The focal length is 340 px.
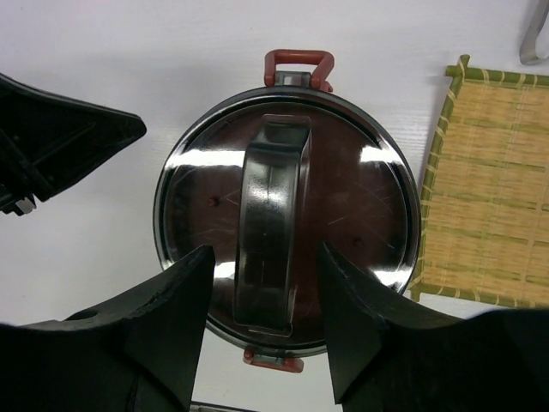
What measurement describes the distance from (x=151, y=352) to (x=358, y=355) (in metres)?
0.046

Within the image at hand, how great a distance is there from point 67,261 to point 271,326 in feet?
1.198

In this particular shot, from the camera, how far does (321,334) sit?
18.0cm

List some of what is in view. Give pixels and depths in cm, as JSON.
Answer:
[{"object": "lunch box", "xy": [369, 206], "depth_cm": 16.5}]

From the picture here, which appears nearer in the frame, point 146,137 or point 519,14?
point 519,14

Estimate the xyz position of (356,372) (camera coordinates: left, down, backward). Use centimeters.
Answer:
(-1.8, 3.8, -7.7)

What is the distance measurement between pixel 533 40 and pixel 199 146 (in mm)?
303

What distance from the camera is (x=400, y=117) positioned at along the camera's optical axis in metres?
0.324

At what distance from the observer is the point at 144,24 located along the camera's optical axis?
356 millimetres

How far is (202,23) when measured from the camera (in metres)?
0.346

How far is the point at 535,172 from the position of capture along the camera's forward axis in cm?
30.6

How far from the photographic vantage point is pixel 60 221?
40.3 centimetres

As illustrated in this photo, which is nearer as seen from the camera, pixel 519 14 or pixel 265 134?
pixel 265 134

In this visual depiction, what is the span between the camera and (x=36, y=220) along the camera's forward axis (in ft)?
1.344

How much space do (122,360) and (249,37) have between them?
34.2cm

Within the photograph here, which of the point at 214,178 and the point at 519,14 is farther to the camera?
the point at 519,14

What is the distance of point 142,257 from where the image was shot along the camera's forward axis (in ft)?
1.281

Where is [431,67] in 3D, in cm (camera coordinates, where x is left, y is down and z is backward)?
(-14.5, -13.2, -31.4)
